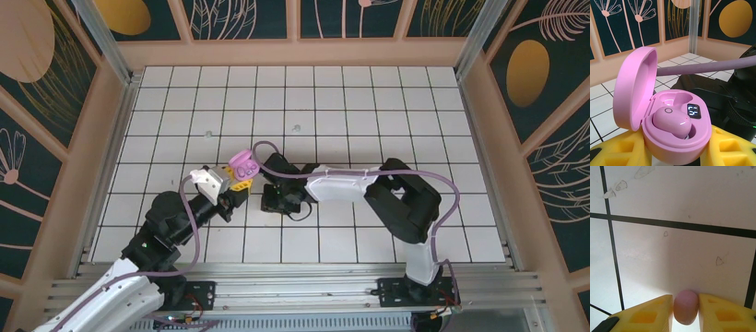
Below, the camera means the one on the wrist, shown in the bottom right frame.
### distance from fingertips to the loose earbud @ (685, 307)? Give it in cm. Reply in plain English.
0.8cm, roughly.

